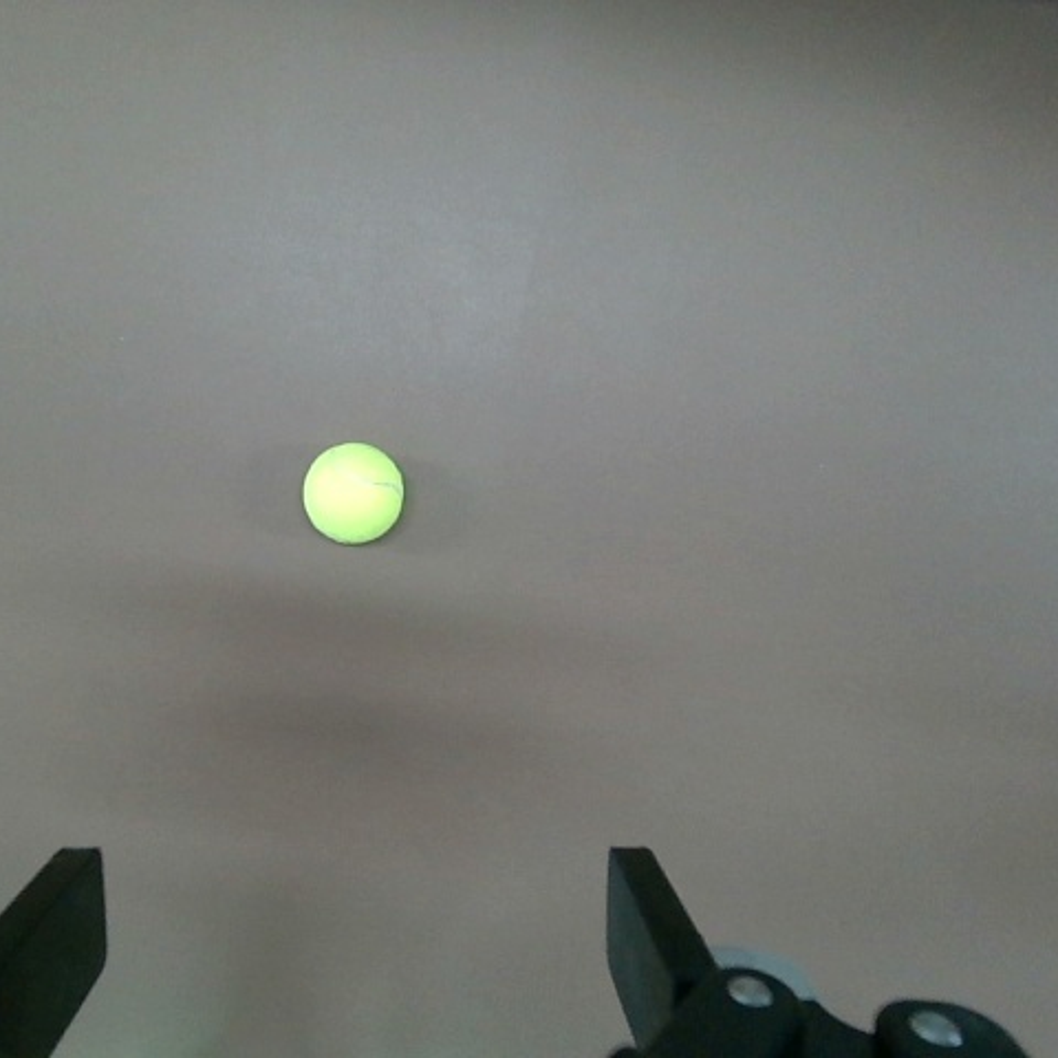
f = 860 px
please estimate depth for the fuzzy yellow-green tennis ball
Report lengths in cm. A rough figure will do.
about 54 cm

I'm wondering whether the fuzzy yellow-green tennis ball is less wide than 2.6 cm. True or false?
false

